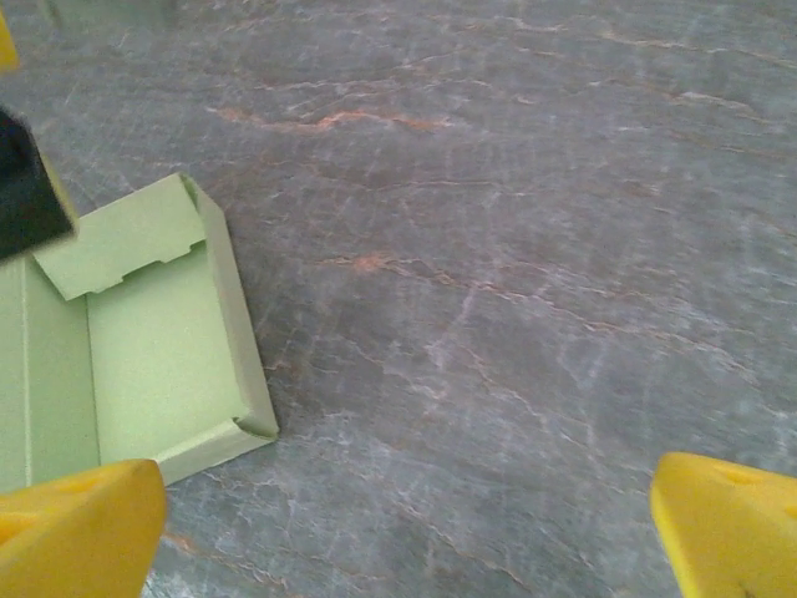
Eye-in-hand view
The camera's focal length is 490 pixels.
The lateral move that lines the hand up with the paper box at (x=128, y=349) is 16 cm left.
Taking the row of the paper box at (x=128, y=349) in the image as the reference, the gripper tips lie below it.
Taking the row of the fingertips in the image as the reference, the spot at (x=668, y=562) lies below it.
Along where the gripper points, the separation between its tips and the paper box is 17 cm.
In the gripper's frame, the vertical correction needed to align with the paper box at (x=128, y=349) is 8 cm down.
